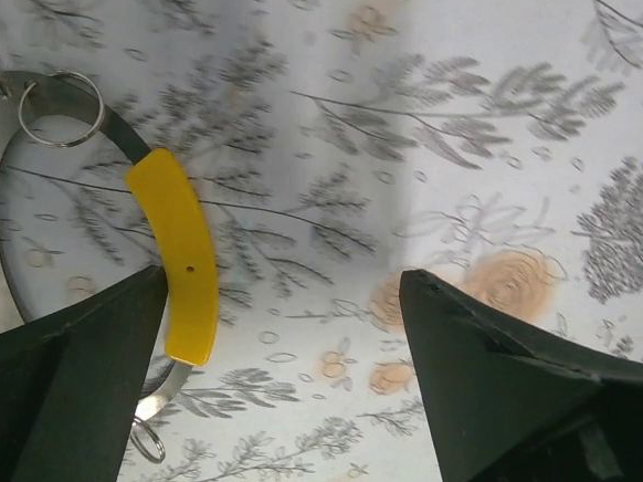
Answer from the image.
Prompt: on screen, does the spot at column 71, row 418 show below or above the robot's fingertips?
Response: below

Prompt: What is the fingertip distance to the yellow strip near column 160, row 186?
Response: approx. 0.050 meters

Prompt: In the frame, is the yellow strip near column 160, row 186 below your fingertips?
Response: no

